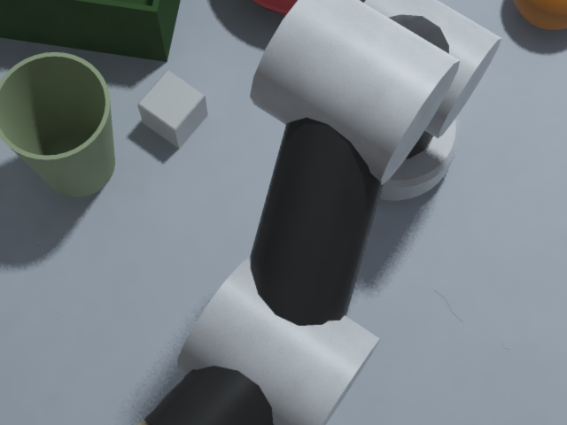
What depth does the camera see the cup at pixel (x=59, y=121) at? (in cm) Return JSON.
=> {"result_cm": 73.1}
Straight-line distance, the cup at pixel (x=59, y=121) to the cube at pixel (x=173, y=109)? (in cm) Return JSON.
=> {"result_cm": 8.4}
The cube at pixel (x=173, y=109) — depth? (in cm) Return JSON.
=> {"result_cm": 72.2}
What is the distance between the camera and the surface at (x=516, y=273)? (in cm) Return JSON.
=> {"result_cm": 72.2}
